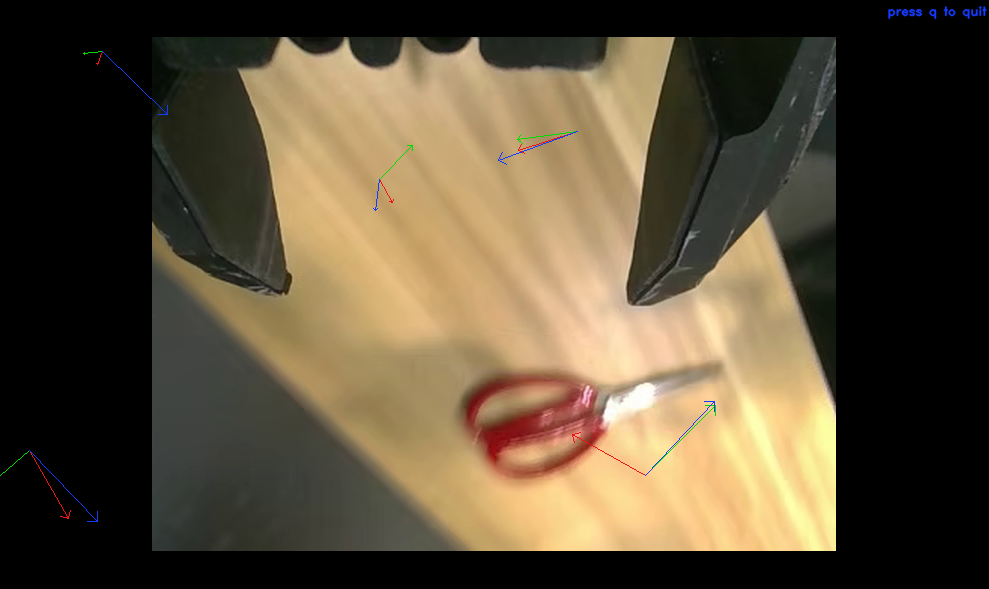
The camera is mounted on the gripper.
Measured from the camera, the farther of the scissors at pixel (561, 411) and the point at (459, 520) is the point at (459, 520).
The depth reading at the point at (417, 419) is 14.8 inches.
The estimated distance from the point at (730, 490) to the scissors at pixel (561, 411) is 5.9 inches.
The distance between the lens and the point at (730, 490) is 16.5 inches.
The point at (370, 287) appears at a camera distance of 12.6 inches.
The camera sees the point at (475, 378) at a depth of 14.1 inches.
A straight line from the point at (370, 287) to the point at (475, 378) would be 3.4 inches long.
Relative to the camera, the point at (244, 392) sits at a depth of 12.7 inches.
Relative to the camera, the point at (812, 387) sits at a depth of 14.4 inches.
